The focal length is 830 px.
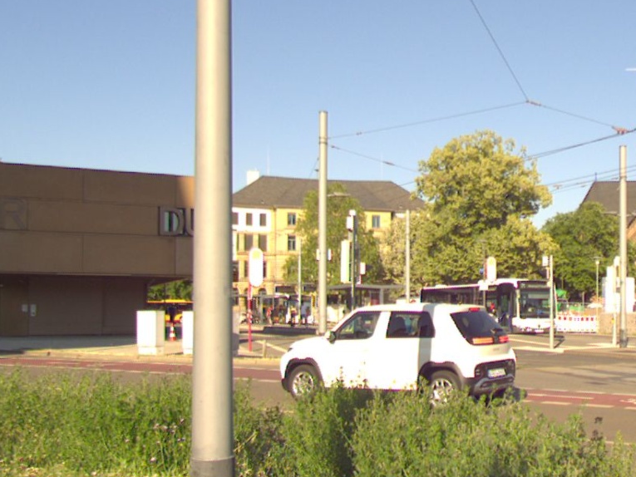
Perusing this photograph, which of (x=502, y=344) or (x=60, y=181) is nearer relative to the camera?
(x=502, y=344)

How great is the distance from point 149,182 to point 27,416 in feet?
106

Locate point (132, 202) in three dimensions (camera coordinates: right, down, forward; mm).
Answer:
(-8438, -1549, 40283)

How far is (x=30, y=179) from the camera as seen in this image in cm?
3906

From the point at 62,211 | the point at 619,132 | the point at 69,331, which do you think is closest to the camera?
the point at 619,132

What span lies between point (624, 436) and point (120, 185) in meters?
33.6

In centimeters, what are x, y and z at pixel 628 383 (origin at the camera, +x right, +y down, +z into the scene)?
(652, 296, 1665)

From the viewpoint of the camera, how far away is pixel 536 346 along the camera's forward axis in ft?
38.5

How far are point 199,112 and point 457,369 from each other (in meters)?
6.53

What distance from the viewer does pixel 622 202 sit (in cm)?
2869

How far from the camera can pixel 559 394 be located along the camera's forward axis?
47.0 feet

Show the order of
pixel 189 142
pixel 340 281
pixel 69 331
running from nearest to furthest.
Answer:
pixel 189 142 < pixel 340 281 < pixel 69 331

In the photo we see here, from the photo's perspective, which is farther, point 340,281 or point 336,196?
point 340,281

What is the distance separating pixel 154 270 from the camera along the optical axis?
4030 centimetres

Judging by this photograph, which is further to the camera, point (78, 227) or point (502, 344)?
point (78, 227)

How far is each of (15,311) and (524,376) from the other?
35.0 metres

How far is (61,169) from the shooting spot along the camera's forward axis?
39490mm

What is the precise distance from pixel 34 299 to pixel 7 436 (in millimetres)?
34685

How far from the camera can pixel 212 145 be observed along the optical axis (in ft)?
19.6

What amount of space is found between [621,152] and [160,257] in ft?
71.8

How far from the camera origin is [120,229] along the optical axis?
131 ft

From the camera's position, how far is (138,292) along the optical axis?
43.9 m

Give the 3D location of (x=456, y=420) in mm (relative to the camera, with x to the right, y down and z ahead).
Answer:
(1899, 2427, 11100)
